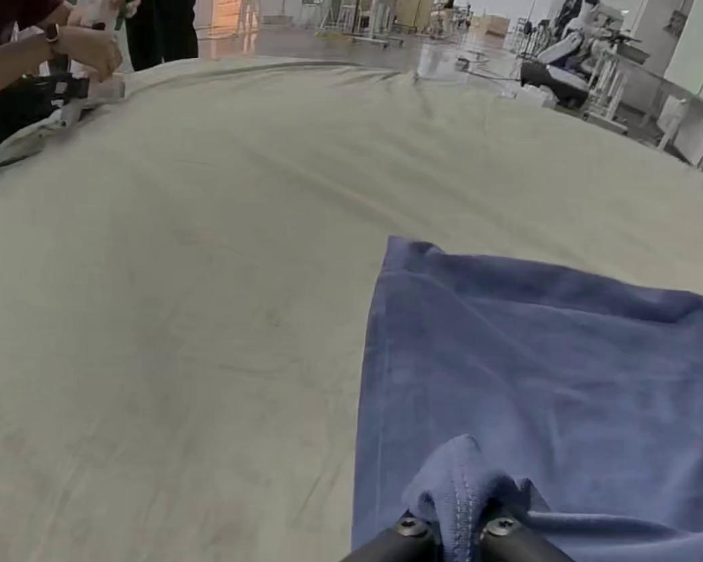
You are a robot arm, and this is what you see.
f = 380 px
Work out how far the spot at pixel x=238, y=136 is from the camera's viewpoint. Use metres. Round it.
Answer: 0.41
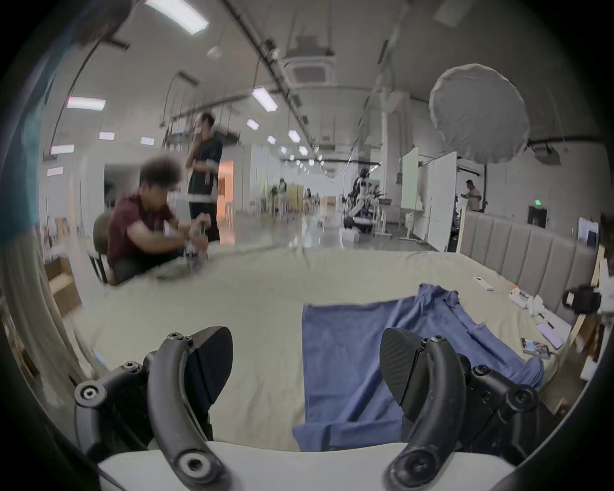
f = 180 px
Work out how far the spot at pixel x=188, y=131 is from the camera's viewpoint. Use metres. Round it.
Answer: 5.30
